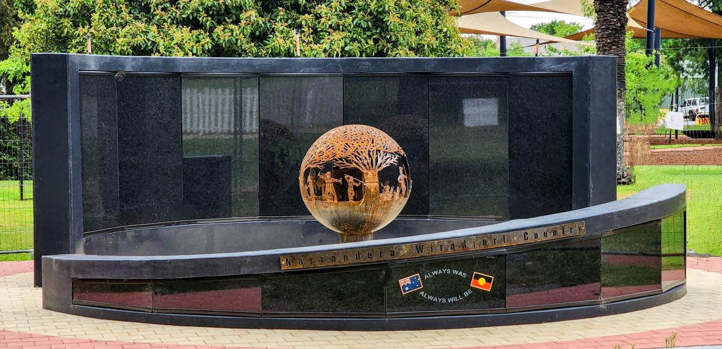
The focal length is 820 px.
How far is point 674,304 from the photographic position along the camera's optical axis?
8.74 meters

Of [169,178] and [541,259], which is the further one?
[169,178]

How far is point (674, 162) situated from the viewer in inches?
1060

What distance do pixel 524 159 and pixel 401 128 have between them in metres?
1.70

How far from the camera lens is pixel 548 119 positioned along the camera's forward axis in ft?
35.3

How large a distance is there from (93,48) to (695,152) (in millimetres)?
21335

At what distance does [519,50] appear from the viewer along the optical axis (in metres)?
57.1

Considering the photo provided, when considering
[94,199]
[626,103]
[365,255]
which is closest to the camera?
[365,255]

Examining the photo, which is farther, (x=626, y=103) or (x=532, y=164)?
(x=626, y=103)

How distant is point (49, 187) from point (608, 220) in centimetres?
605

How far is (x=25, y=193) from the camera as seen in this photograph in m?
16.2

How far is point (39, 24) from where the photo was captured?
1794 cm

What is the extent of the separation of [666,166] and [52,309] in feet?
71.2

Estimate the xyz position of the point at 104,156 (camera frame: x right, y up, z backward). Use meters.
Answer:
(-3.15, 0.21, -10.00)

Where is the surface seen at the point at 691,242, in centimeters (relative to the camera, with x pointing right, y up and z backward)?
(578, -119, -1423)

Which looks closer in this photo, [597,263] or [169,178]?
[597,263]

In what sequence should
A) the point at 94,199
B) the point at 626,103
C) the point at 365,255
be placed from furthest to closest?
the point at 626,103
the point at 94,199
the point at 365,255

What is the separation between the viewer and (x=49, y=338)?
24.3 ft

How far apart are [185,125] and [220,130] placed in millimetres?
472

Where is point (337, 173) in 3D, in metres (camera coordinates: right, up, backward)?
(-0.25, 0.01, -8.91)

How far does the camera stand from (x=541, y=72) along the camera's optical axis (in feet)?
35.1

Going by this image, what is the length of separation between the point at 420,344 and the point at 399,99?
15.5ft

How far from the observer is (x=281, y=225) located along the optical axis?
11.2 metres
